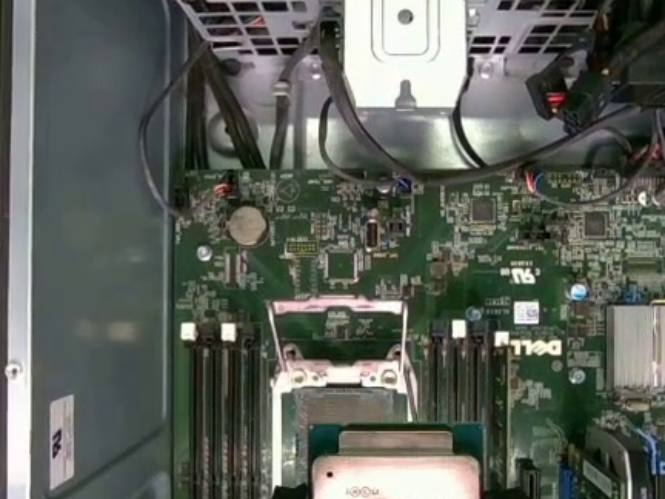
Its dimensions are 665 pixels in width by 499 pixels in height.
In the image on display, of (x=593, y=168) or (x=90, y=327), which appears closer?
(x=90, y=327)

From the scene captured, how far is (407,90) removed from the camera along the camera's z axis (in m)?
0.240

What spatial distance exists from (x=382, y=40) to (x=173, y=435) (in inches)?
8.87

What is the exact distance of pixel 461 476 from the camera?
0.147 m

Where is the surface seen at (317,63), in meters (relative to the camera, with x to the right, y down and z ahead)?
(-0.008, -0.101, 0.335)

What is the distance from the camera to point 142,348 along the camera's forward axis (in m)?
0.289

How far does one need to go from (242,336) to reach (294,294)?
0.034m

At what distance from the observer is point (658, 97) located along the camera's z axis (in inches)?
10.12

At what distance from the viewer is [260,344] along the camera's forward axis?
32.0 cm

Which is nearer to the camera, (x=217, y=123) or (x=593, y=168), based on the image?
(x=593, y=168)

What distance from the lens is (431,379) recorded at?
0.308 meters

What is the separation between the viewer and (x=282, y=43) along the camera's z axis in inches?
12.49

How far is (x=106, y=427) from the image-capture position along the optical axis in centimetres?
24.9

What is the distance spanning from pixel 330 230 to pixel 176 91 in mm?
112

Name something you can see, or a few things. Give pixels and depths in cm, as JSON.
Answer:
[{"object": "green motherboard", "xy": [484, 250], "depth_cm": 31.5}]

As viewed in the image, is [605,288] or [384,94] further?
[605,288]

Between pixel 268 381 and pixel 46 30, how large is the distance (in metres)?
0.194

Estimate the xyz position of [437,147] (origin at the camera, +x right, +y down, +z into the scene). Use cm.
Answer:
(5.8, -5.6, 33.2)
